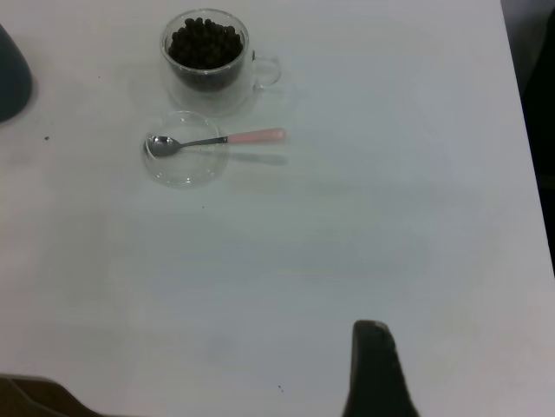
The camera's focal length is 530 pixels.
<question>What is the depth value of the point at x=285, y=89? Give it in centimeters. Reply in plain English.</question>
<answer>The point at x=285, y=89 sits 60.1 cm from the camera.</answer>
<question>what is distance of the point at x=434, y=134 to the camera
Give it in centimeters. Reply in plain English.</question>
<answer>The distance between the lens and the point at x=434, y=134 is 57.5 cm.</answer>
<question>Estimate the camera's range to the point at x=381, y=85. Give it in centimeters. Reply in plain English.</question>
<answer>The distance between the lens and the point at x=381, y=85 is 60.7 cm.</answer>
<question>Is the point at x=23, y=187 out past 20 cm from the camera? Yes or no?</question>
<answer>yes</answer>
<question>Guess how far the point at x=475, y=254 is from the lens. Give it in centimeters. Reply in plain English.</question>
<answer>As far as I can tell, the point at x=475, y=254 is 50.8 cm from the camera.</answer>
